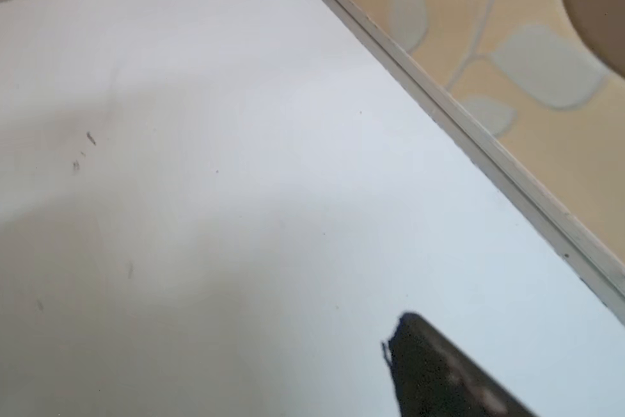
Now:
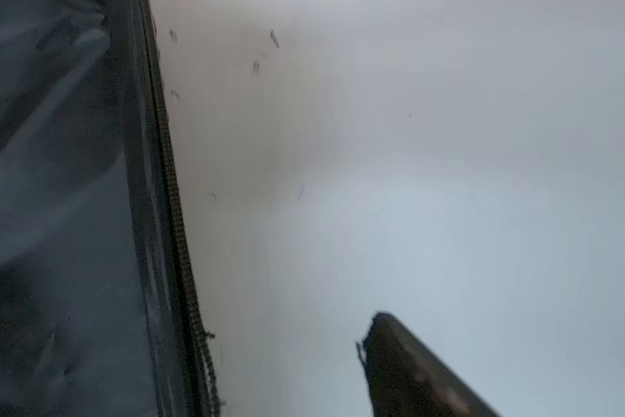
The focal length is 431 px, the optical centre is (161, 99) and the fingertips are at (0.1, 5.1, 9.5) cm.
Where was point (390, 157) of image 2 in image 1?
[208, 210]
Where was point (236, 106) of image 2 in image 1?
[59, 206]
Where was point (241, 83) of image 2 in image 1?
[63, 183]
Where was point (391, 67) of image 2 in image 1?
[195, 136]
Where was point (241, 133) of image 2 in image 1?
[66, 230]
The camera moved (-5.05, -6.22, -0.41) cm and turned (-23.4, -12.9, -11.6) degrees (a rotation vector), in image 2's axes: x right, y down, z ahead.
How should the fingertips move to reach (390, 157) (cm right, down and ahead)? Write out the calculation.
In image 1: (208, 210)
Lens distortion: small
With the camera's turn undone = (208, 210) rotated by (23.4, 12.9, 11.6) degrees = (302, 50)
Parallax in y = 50 - 157 = -107 px
Pixels from centre = 50 - 99 = -49 px
Depth = (focal length · move down - pixels from centre · move ahead) / parallax = (431 · (-6.22) - (-49) · (-0.41)) / (-107) = (-2680.82 - 20.09) / (-107) = -2700.91 / (-107) = 25.2 cm
Right of the camera ≈ 13.4 cm
Down from the camera ≈ 3.2 cm
From the fingertips = (right, down, depth) - fingertips = (13.4, 3.2, 25.2) - (0.1, 5.1, 9.5) = (13.3, -1.9, 15.7) cm
Would closing now pinch that exact spot? no
